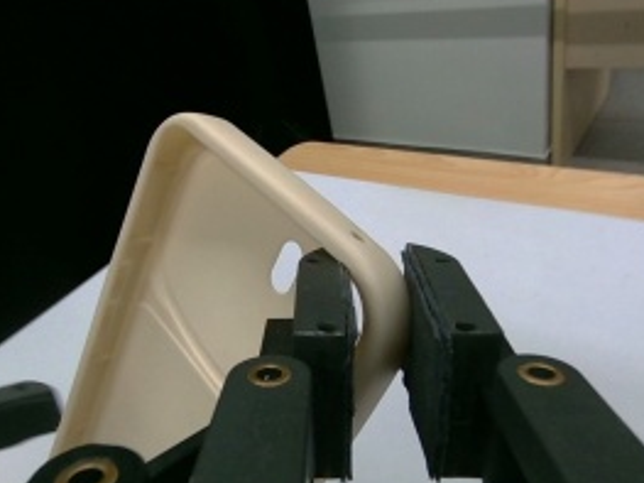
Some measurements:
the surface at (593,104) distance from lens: 1.718 meters
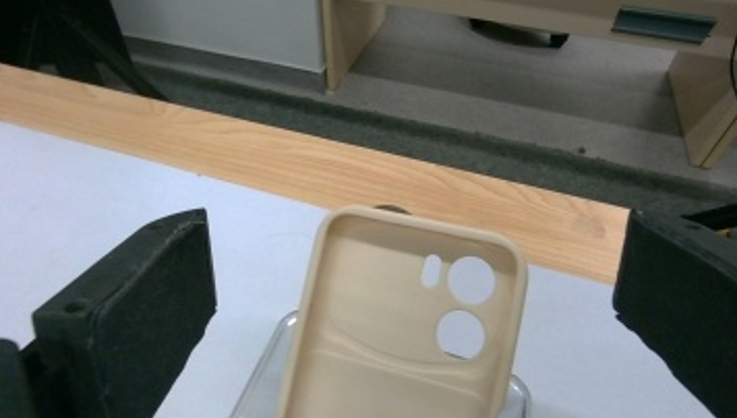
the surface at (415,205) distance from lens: 0.350 meters
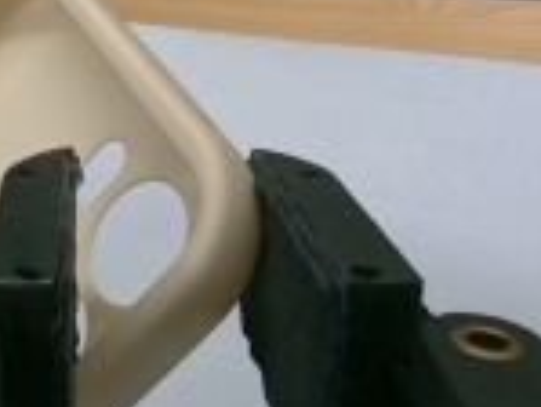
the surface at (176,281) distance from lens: 0.090 meters
